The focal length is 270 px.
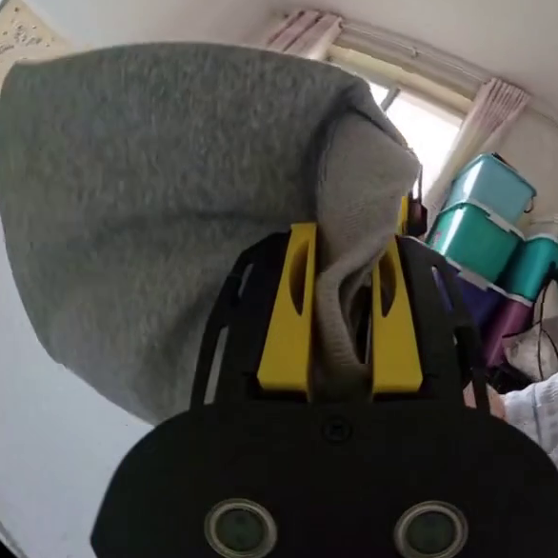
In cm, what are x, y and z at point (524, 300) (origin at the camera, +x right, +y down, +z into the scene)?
(114.8, 17.2, 93.7)

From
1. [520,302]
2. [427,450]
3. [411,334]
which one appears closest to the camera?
[427,450]

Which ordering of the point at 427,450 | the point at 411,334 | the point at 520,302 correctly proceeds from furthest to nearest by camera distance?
the point at 520,302 > the point at 411,334 > the point at 427,450

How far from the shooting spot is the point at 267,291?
91 millimetres

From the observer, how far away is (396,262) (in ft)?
0.297

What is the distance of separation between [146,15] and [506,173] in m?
2.796

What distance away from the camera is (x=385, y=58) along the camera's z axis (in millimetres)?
1653

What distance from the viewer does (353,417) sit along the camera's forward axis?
0.054 m

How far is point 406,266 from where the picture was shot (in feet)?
0.294

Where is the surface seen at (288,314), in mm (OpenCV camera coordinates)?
(3, 11, 84)

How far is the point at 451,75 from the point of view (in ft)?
4.911

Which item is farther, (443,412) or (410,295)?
(410,295)

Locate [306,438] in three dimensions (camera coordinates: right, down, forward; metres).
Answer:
(0.004, 0.034, 0.053)

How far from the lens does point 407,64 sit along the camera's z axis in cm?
160.2

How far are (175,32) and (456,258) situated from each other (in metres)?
2.697

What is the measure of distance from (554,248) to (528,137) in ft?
4.420

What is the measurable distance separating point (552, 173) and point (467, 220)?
141.2cm

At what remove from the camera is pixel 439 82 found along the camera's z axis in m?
1.525

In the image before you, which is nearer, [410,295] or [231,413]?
[231,413]

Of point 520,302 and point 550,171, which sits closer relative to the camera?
point 520,302

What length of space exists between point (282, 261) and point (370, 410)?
2.38 inches

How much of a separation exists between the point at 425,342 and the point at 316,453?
0.042 m

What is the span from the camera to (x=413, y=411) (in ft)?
0.168
